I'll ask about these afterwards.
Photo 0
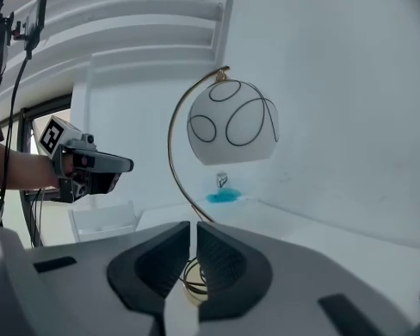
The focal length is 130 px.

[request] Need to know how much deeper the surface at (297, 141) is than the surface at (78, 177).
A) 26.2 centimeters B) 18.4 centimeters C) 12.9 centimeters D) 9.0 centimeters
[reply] A) 26.2 centimeters
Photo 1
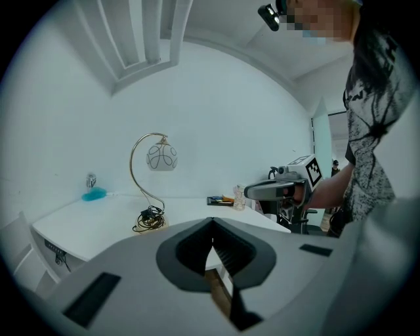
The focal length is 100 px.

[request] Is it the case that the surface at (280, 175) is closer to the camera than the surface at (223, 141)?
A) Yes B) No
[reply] A) Yes
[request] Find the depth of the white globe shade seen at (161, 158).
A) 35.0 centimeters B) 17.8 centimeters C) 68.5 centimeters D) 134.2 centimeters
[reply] A) 35.0 centimeters
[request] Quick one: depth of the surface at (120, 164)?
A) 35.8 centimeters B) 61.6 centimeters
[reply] B) 61.6 centimeters
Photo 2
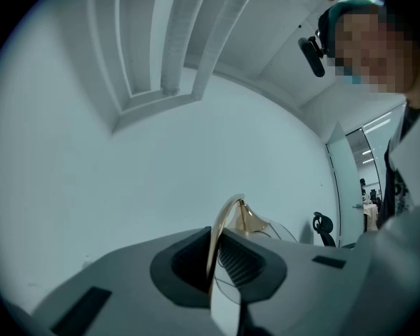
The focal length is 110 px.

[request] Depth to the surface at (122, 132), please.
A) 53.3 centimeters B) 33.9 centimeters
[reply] A) 53.3 centimeters
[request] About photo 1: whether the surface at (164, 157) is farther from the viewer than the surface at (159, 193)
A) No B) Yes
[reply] A) No
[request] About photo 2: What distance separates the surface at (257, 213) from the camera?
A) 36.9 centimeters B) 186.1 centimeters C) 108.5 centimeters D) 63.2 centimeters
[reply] D) 63.2 centimeters
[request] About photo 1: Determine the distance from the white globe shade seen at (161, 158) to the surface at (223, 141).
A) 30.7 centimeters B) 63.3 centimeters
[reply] B) 63.3 centimeters
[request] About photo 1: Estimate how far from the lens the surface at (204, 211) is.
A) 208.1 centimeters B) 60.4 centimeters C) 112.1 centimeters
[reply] B) 60.4 centimeters
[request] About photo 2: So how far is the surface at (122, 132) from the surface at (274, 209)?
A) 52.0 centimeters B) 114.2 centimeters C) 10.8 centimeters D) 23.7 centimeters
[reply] B) 114.2 centimeters
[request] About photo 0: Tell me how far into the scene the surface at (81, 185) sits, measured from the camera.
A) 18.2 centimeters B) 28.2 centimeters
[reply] A) 18.2 centimeters
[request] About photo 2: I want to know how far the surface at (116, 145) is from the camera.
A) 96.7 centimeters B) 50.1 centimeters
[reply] B) 50.1 centimeters
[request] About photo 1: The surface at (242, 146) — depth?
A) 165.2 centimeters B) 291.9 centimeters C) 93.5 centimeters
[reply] C) 93.5 centimeters
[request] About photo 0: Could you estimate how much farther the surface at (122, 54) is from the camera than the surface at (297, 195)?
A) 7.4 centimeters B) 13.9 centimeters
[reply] B) 13.9 centimeters
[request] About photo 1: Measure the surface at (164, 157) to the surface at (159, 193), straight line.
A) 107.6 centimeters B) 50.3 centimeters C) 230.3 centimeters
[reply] B) 50.3 centimeters
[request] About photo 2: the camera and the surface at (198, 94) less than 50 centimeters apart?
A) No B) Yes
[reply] A) No
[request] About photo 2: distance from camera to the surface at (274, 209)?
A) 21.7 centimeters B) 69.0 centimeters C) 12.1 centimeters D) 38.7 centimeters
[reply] B) 69.0 centimeters
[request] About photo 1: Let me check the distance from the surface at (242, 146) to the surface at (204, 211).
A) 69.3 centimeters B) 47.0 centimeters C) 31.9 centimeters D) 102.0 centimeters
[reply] A) 69.3 centimeters
